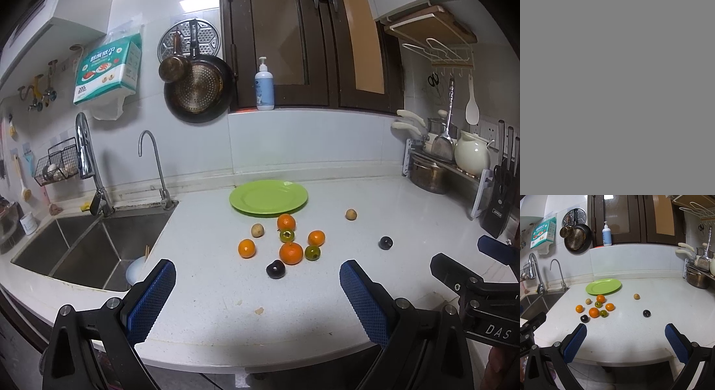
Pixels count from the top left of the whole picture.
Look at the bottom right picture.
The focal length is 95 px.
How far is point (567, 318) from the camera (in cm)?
33.5
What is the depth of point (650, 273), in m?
0.655
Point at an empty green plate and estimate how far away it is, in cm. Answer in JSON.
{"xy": [603, 286], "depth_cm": 57.5}
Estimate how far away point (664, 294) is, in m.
0.467
